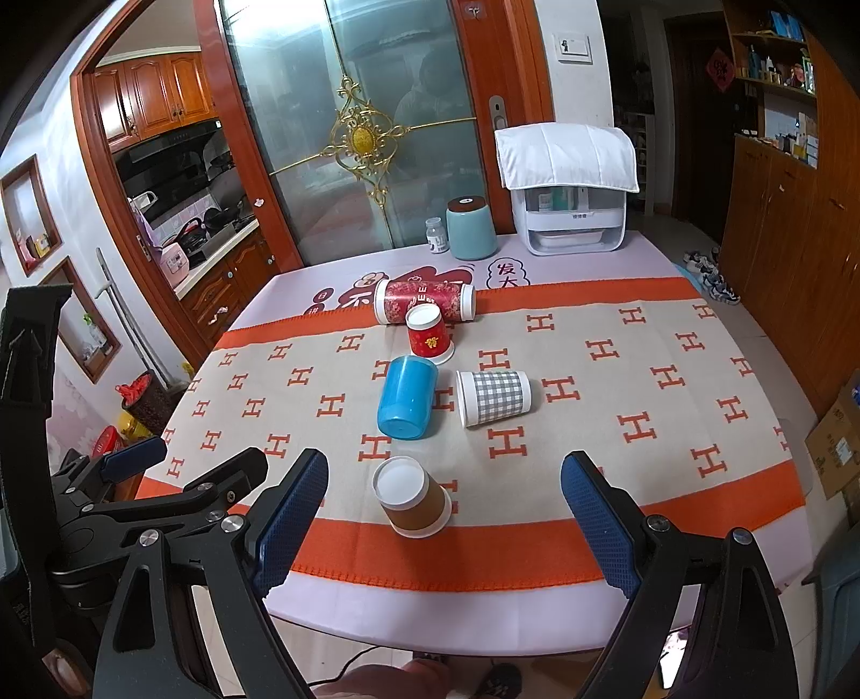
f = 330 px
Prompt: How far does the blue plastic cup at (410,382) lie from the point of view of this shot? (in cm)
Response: About 46.2 cm

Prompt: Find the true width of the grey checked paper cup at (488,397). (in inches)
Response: About 2.5 in

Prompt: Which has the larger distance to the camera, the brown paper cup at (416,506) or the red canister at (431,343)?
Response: The red canister

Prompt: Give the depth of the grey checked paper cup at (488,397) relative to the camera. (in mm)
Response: About 419 mm

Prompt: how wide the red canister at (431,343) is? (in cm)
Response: About 6.3 cm

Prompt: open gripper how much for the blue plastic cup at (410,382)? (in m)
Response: About 0.071 m

